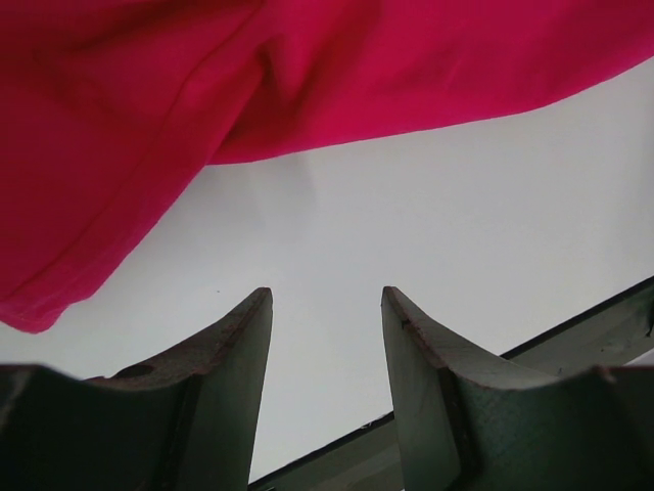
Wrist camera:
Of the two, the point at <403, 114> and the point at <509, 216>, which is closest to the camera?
The point at <403, 114>.
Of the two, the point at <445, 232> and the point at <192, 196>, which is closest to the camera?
The point at <192, 196>.
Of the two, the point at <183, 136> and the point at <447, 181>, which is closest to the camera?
The point at <183, 136>.
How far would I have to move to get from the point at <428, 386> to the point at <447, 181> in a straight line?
17.5 cm.
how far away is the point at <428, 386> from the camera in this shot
8.3 cm.
